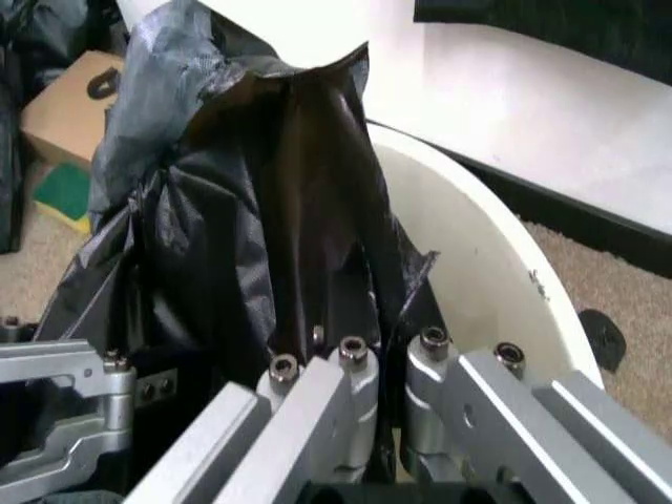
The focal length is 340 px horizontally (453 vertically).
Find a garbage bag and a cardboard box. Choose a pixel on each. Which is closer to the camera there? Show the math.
Garbage bag: pixel (248, 231), depth ≈ 14.1 cm
Cardboard box: pixel (61, 121), depth ≈ 57.0 cm
Depths: 14.1 < 57.0
Closer: garbage bag
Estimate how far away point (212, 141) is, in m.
0.14
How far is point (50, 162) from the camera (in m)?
0.57
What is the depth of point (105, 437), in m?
0.14
